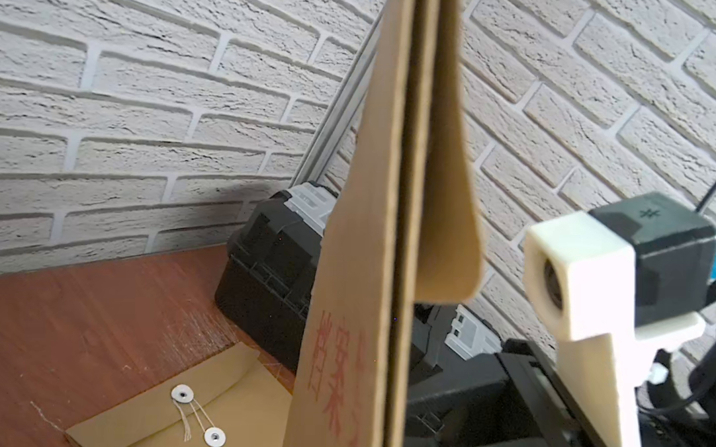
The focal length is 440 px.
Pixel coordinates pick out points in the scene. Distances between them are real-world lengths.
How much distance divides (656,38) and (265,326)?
609 millimetres

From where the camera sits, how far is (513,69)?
2.254ft

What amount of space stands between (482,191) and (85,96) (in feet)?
1.753

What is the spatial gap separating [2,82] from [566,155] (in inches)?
25.75

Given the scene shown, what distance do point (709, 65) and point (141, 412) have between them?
0.753m

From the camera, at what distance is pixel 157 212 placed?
646 millimetres

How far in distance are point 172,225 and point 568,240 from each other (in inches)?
24.99

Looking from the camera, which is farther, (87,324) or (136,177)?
(136,177)

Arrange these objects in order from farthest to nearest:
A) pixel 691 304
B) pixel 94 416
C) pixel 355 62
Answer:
pixel 355 62, pixel 94 416, pixel 691 304

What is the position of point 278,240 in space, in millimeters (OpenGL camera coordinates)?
(-101, -24, -575)

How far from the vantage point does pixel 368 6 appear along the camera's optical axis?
0.720m

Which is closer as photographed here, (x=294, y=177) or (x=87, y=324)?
(x=87, y=324)

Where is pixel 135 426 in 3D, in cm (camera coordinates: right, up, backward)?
(-23.0, -19.6, -43.3)

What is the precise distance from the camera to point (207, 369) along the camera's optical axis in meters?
0.539

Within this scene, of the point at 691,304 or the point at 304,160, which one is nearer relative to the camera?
the point at 691,304

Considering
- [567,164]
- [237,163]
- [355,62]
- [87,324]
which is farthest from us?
[355,62]

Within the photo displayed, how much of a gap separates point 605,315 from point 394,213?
11.1 cm

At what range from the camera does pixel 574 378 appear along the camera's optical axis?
18.3 centimetres

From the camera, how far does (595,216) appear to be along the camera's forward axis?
16.5cm

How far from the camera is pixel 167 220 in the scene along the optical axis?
673 mm

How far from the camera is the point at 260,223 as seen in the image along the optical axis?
0.580 m

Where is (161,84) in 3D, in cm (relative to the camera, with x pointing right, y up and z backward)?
(-22.3, 14.2, -54.1)

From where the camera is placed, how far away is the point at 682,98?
58.6 centimetres
